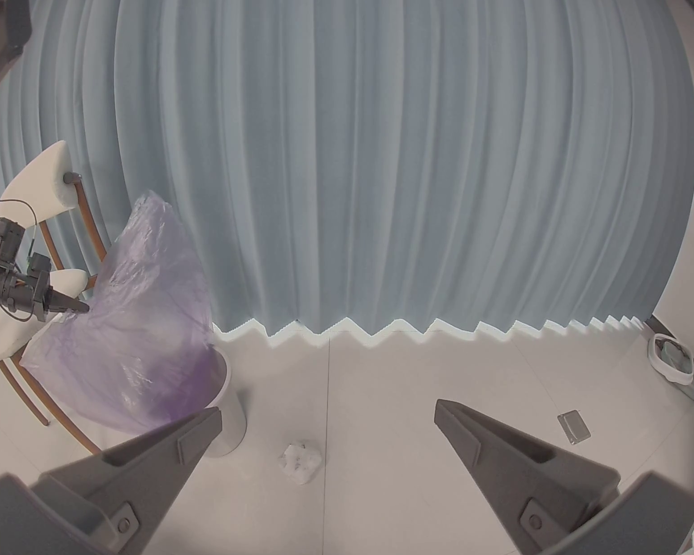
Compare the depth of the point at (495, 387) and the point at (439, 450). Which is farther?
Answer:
The point at (495, 387)
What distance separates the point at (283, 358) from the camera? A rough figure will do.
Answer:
Roughly 74 cm
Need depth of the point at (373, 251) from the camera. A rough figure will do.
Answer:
Roughly 69 cm
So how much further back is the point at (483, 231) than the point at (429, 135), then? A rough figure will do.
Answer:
Roughly 11 cm
